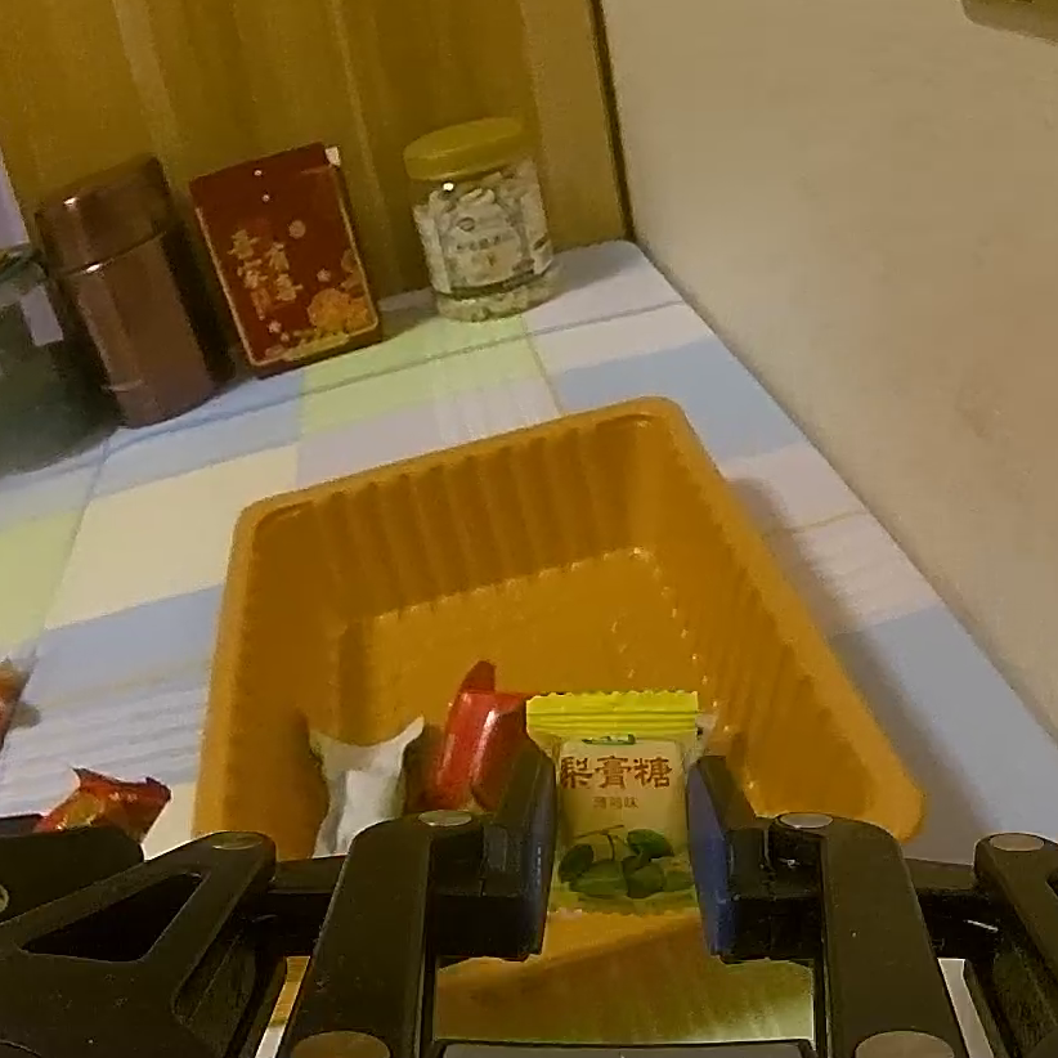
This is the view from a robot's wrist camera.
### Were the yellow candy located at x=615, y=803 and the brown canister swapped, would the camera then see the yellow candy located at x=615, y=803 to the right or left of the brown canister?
left

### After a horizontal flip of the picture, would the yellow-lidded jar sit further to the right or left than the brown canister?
left

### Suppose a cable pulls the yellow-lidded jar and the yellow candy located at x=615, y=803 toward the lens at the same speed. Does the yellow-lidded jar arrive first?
no

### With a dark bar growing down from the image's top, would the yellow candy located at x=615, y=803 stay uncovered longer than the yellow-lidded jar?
yes

